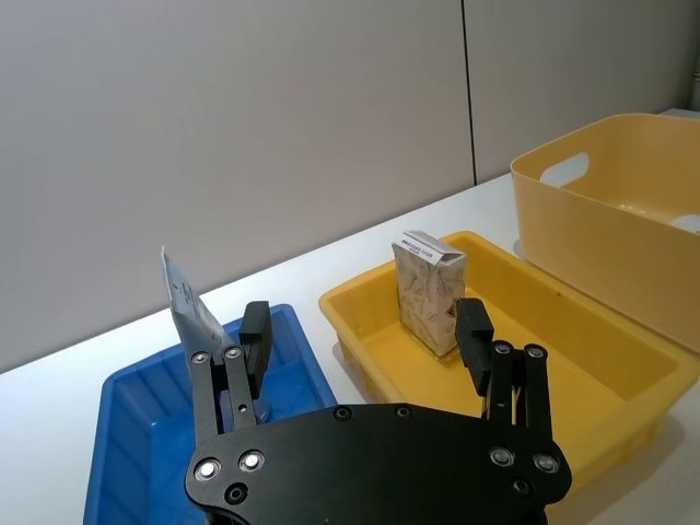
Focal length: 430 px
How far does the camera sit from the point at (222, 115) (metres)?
Around 0.50 metres
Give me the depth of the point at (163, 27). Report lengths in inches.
Around 17 inches
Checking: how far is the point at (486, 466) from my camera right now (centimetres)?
Around 11 centimetres
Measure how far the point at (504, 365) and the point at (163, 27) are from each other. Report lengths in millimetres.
Around 465 millimetres
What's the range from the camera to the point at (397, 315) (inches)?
Around 18 inches
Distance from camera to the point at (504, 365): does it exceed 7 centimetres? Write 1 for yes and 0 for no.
1
